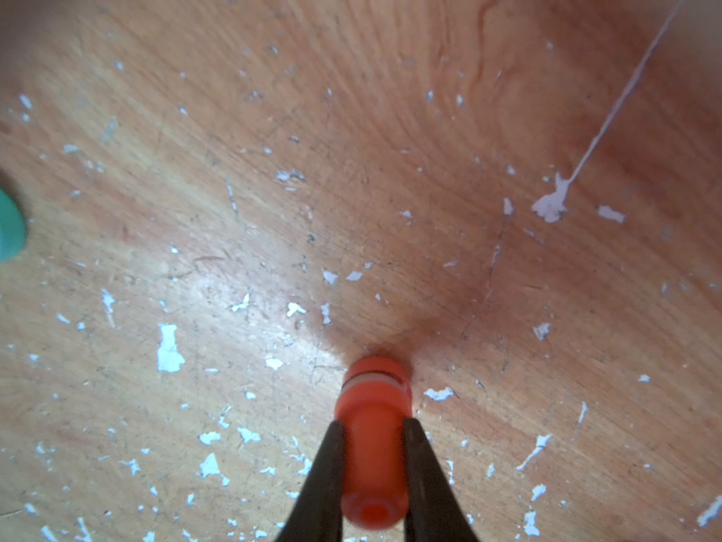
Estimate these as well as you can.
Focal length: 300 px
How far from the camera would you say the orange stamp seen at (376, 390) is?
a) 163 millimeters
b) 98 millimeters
b

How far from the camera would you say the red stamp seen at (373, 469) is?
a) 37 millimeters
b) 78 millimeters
b

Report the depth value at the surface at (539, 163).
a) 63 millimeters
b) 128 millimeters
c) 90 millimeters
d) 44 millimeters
c

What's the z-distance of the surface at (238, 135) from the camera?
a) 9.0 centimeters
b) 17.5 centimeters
a

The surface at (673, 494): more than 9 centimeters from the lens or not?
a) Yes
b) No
a

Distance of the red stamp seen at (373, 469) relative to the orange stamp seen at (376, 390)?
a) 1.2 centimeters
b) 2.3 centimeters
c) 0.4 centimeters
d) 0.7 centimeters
b

